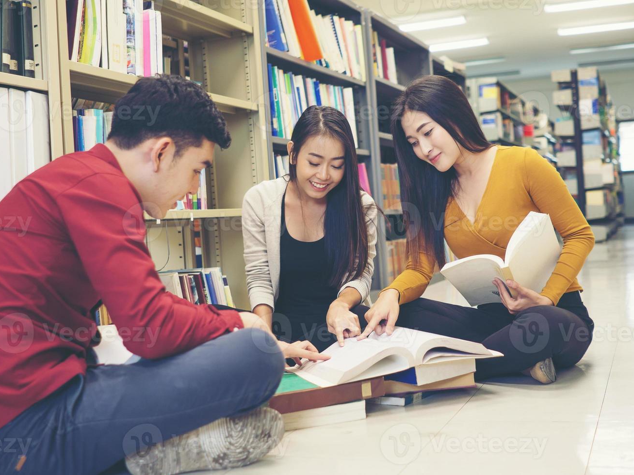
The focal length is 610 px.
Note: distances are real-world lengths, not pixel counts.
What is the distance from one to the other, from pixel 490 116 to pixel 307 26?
4022 millimetres

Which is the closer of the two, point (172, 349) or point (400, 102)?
point (172, 349)

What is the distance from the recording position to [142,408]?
956 millimetres

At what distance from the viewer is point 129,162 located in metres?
1.03

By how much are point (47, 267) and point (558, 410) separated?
3.51 ft

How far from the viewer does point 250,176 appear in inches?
92.3

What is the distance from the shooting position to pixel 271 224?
1.76m

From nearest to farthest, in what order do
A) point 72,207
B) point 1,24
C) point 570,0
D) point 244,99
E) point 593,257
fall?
point 72,207, point 1,24, point 244,99, point 593,257, point 570,0

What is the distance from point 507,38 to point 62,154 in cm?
816

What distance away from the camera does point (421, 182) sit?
1802 mm

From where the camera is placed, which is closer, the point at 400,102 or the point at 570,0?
the point at 400,102

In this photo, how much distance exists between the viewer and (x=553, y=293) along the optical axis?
1579mm

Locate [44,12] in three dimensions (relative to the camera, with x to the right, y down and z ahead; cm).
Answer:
(-68, -56, 151)

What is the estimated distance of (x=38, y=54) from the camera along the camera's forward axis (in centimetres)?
152

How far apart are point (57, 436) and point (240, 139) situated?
161 centimetres

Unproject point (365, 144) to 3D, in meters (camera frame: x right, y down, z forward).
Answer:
(0.27, -0.51, 3.35)

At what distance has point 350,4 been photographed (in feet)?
10.4

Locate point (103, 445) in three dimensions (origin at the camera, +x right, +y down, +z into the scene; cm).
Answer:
(-34, 33, 96)

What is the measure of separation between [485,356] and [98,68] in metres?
1.27

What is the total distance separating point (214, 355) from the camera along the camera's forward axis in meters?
0.99

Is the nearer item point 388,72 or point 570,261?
point 570,261

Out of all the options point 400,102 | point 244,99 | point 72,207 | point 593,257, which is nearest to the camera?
point 72,207

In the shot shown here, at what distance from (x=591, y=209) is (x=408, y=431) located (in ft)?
23.4
